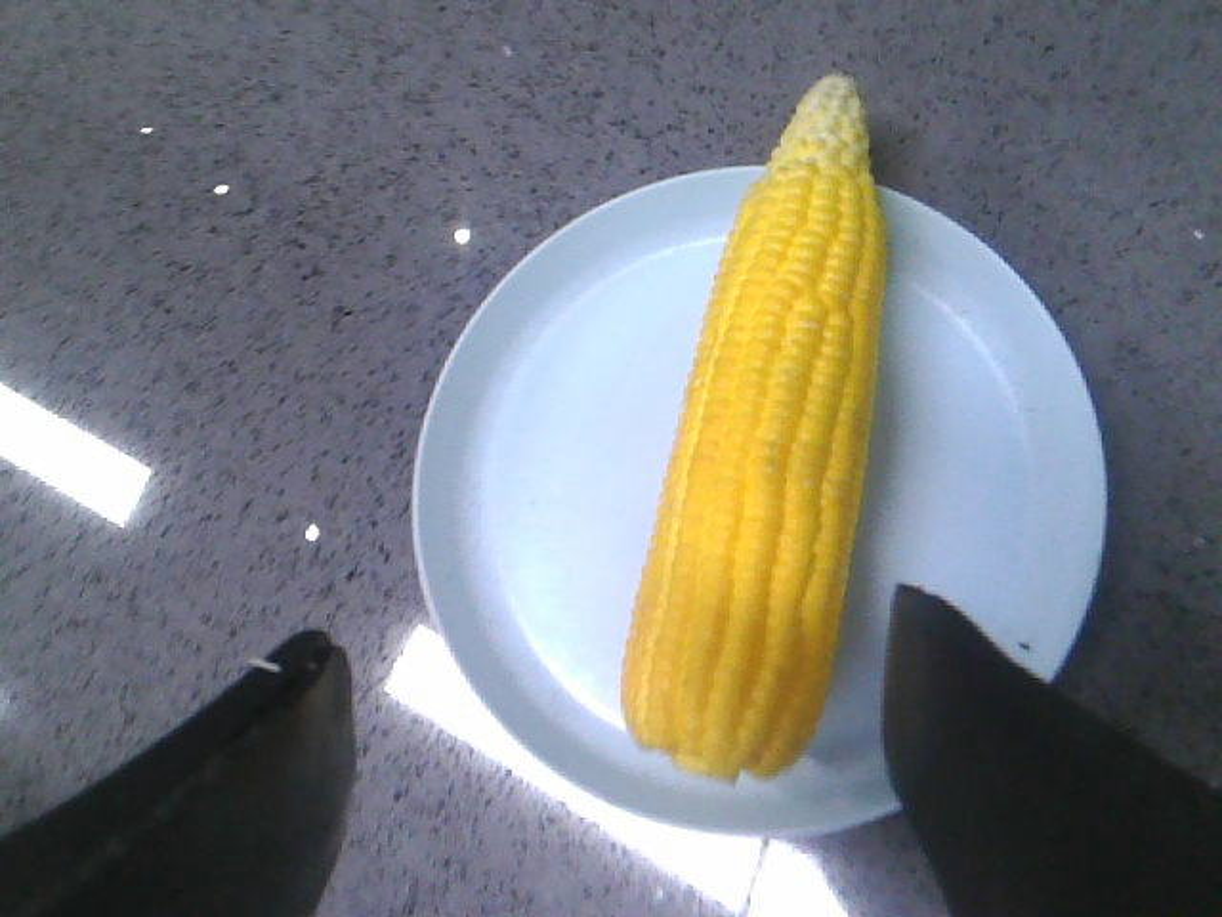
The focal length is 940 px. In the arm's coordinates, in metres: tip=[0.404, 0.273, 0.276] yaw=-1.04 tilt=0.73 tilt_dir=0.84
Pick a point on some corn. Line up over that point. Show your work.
Corn: pixel (739, 600)
Where the gripper would land: (749, 721)
Error right in the picture ~ 0.000 m
Error up in the picture ~ 0.026 m
Picture right, in the arm's axes = (cos(yaw), sin(yaw)) = (cos(-1.04), sin(-1.04)) = (0.506, -0.862)
Picture up, in the arm's axes = (-sin(yaw), cos(yaw)) = (0.862, 0.506)
Move = error right * picture right + error up * picture up = 0.000 * (0.506, -0.862) + 0.026 * (0.862, 0.506) = (0.022, 0.013) m
Goal = tip + move = (0.404, 0.273) + (0.022, 0.013) = (0.426, 0.286) m
Length of the move = sqrt(0.022**2 + 0.013**2) = 0.026 m
Lined up to begin with (within 0.02 m)? 0.026 >= 0.02, so no
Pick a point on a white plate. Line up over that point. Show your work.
White plate: pixel (554, 411)
Where the gripper would land: (749, 721)
Error right in the picture ~ -0.059 m
Error up in the picture ~ 0.094 m
Picture right, in the arm's axes = (cos(yaw), sin(yaw)) = (cos(-1.04), sin(-1.04)) = (0.506, -0.862)
Picture up, in the arm's axes = (-sin(yaw), cos(yaw)) = (0.862, 0.506)
Move = error right * picture right + error up * picture up = -0.059 * (0.506, -0.862) + 0.094 * (0.862, 0.506) = (0.051, 0.098) m
Goal = tip + move = (0.404, 0.273) + (0.051, 0.098) = (0.455, 0.371) m
Length of the move = sqrt(0.051**2 + 0.098**2) = 0.110 m
Lined up to begin with (within 0.02 m)? 0.110 >= 0.02, so no
